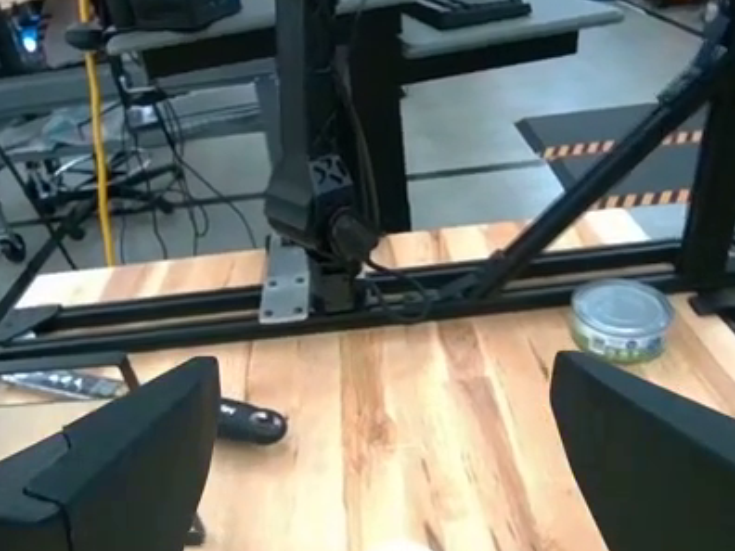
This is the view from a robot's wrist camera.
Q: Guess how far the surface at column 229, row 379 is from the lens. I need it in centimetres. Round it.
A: Its depth is about 59 cm.
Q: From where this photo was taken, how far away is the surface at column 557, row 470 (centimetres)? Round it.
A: I'd say 46 cm.
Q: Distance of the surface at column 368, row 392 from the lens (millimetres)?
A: It's about 554 mm away.
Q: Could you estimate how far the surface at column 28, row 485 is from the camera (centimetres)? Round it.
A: Looks like 6 cm.
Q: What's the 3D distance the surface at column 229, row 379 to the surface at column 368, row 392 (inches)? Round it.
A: It comes to 6 in.
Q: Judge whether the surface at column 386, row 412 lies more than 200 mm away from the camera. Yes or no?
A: Yes
